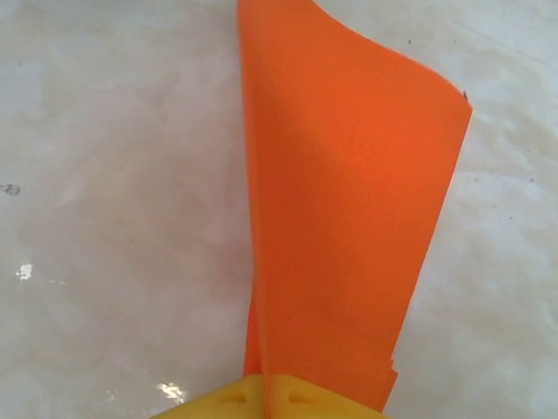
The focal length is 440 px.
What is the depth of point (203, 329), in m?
0.114
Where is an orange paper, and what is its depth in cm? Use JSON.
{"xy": [355, 131], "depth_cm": 14.3}
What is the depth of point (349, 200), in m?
0.134
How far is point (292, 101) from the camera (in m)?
0.145
